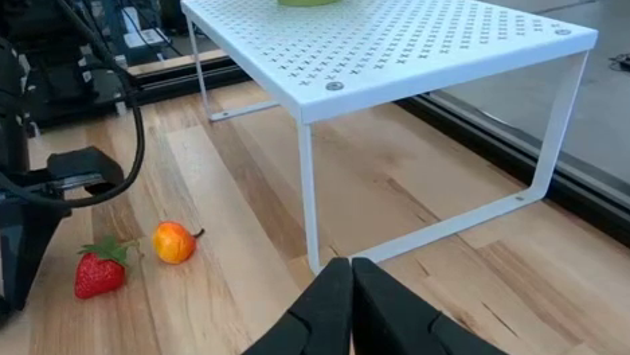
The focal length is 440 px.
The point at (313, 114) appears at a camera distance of 9.2 inches.
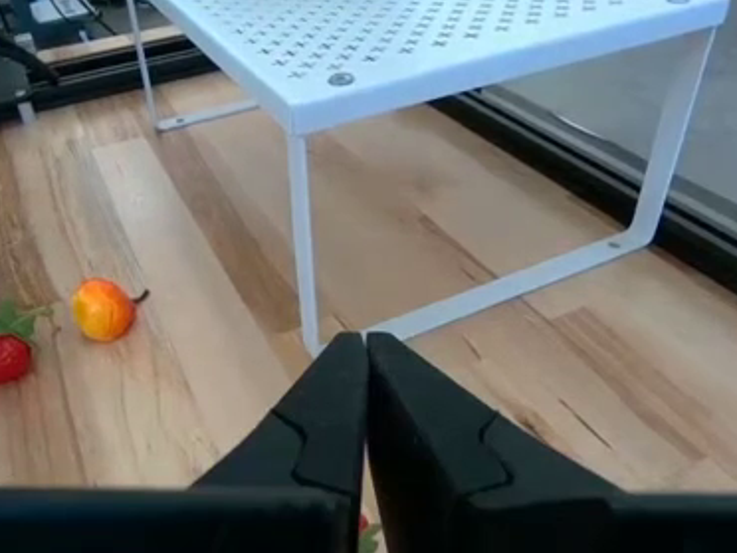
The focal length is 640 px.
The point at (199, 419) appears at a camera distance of 11.3 inches.
